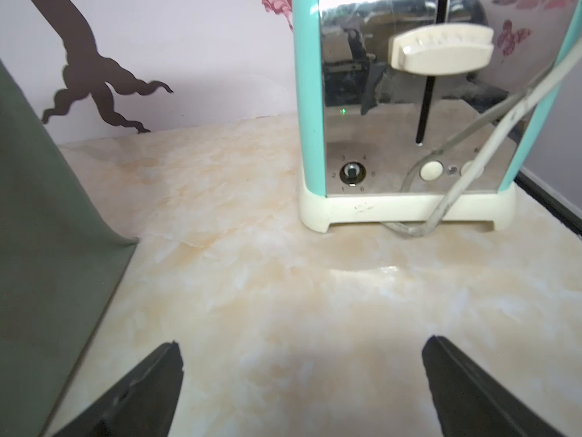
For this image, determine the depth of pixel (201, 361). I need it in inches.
about 6.9 inches
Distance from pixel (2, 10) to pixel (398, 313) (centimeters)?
about 63.8 centimeters
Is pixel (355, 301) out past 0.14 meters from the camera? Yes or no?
yes
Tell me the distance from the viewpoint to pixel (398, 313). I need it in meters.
about 0.178 meters
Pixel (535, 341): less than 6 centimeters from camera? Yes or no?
no
